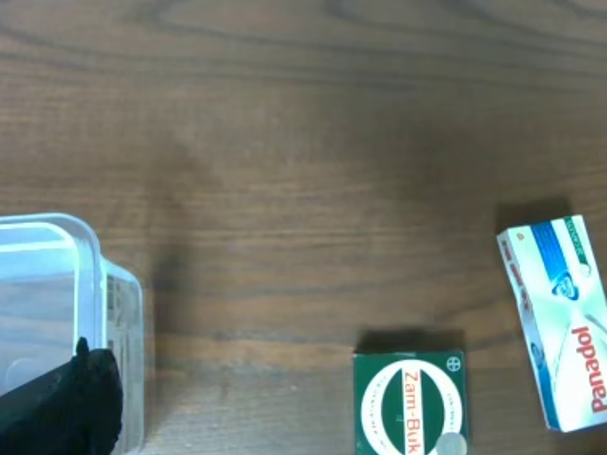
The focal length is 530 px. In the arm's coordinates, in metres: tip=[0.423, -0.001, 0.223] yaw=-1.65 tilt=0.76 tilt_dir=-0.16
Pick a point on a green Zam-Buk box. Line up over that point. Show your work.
Green Zam-Buk box: at (409, 384)
Spot straight below the gripper: (349, 386)
Error right in the image ≈ 0.032 m
Error up in the image ≈ 0.002 m
Image right, in the arm's axes = (cos(yaw), sin(yaw)) = (cos(-1.65), sin(-1.65)) = (-0.079, -0.997)
Image up, in the arm's axes = (-sin(yaw), cos(yaw)) = (0.997, -0.079)
Move = error right * image right + error up * image up = 0.032 * (-0.079, -0.997) + 0.002 * (0.997, -0.079) = (-0.001, -0.032) m
Goal = tip + move = (0.423, -0.001) + (-0.001, -0.032) = (0.422, -0.033) m
Length of the move = sqrt((-0.001)^2 + (-0.032)^2) = 0.032 m
Lined up to begin with (within 0.02 m)? 0.032 >= 0.02, so no
